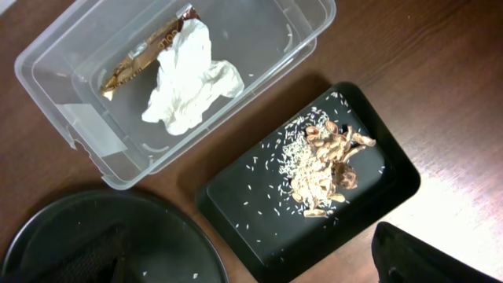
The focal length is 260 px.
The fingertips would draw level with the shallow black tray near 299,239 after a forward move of 0.221 m.
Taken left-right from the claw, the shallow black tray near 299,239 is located 0.076 m to the right.
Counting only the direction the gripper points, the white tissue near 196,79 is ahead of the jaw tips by 0.265 m.
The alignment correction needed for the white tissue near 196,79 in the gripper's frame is 0.070 m to the left and 0.006 m up.
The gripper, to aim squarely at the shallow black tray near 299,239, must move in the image down.
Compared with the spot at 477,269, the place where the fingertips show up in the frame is higher.
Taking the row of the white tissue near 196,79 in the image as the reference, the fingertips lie below it.
